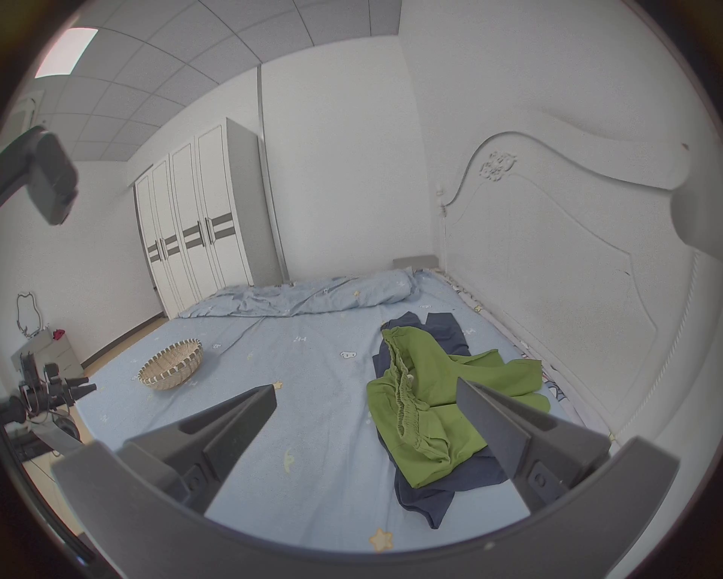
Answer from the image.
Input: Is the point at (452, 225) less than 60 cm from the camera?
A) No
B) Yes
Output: A) No
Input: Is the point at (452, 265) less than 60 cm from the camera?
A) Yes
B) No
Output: B) No
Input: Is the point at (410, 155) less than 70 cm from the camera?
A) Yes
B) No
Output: B) No
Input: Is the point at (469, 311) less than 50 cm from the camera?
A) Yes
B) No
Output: B) No
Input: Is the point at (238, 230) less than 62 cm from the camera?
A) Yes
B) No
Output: B) No
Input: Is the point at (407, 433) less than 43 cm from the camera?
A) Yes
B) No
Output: A) Yes
